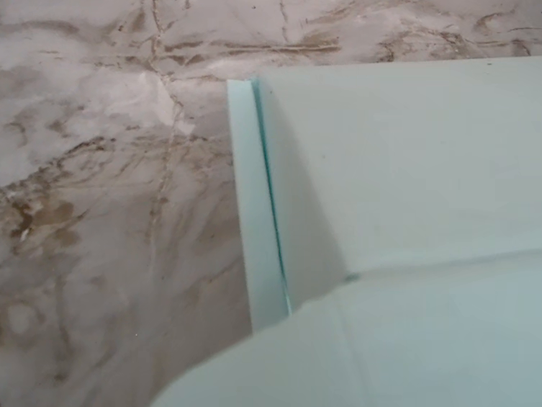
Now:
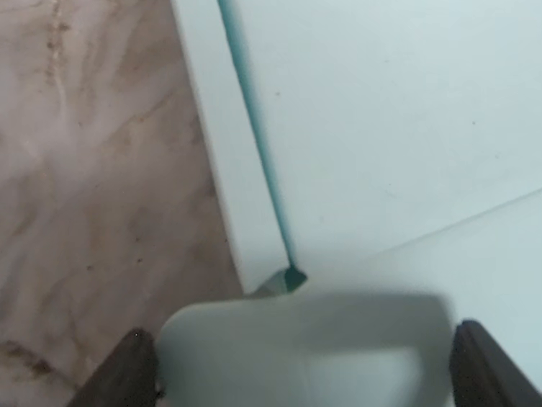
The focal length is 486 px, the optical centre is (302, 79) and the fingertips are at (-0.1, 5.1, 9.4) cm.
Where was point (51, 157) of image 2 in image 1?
[136, 303]
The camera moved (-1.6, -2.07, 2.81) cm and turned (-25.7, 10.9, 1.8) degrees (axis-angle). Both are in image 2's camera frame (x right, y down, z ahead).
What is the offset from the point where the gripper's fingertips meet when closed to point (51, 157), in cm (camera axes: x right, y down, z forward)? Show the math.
Match in image 1: (136, 303)
Lens distortion: small, but non-square pixels can throw off triangulation
Estimated depth ≈ 12.1 cm
Right of the camera ≈ -6.2 cm
Down from the camera ≈ 1.8 cm
From the fingertips = (right, down, depth) − fingertips = (-6.2, 1.8, 12.1) − (-0.1, 5.1, 9.4) = (-6.1, -3.3, 2.7) cm
Would closing now pinch that exact spot? no
